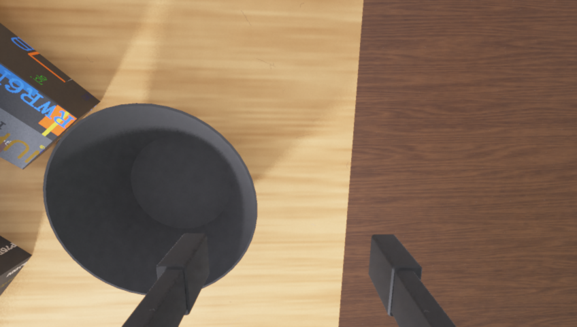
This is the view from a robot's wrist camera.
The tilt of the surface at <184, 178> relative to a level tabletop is 0°.
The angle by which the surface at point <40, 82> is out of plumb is 0°.
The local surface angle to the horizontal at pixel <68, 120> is 21°.
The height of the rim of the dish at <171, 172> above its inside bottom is 4.0 centimeters.
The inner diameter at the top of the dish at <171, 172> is 10.4 centimeters.
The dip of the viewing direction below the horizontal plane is 76°.
